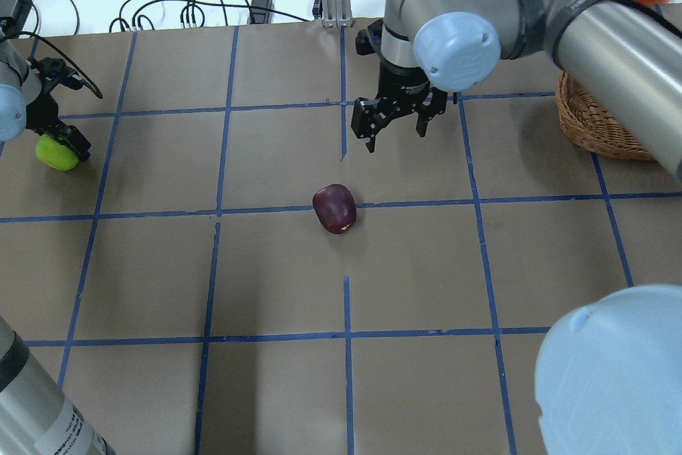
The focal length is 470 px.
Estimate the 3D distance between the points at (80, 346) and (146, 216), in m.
0.255
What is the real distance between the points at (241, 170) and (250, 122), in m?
0.114
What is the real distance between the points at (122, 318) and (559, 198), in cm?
81.9
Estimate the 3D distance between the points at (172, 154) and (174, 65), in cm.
23.5
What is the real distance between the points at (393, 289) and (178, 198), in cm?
44.8
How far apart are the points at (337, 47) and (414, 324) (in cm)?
62.6
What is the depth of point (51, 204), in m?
0.922
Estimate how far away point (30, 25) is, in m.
1.232
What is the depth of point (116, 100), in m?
1.022
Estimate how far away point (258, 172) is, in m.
0.925
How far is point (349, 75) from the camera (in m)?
1.007
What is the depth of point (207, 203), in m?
0.904
